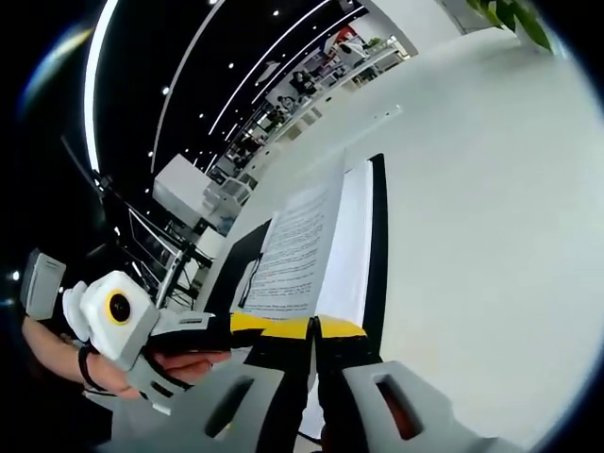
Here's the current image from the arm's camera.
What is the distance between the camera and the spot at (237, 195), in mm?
3366 mm

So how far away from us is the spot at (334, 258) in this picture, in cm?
18.3 cm

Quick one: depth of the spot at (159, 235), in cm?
54.5 cm

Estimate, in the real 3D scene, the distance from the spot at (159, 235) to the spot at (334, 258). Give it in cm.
65.4 cm

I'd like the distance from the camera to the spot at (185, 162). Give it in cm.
406.8 cm

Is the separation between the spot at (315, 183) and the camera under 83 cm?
yep

